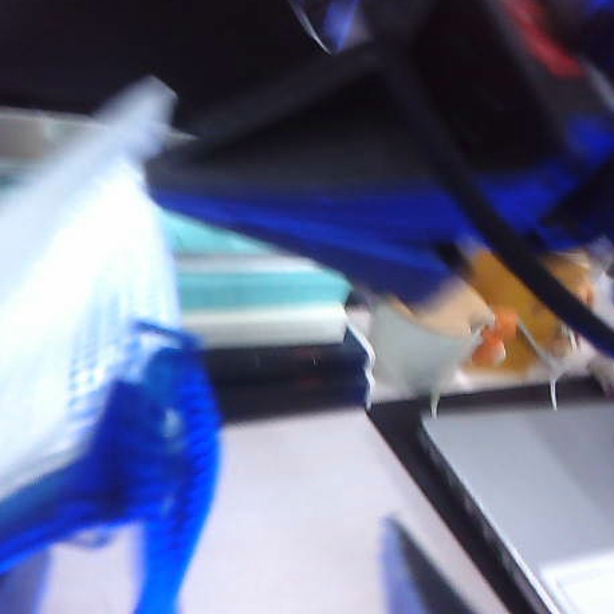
> Range to the grey laptop? Round it. Tell me briefly.
Estimated at 44 cm.
> What's the lateral misalignment of the grey laptop relative to the jaws? Round it. Tell me briefly.
Something like 21 cm right.
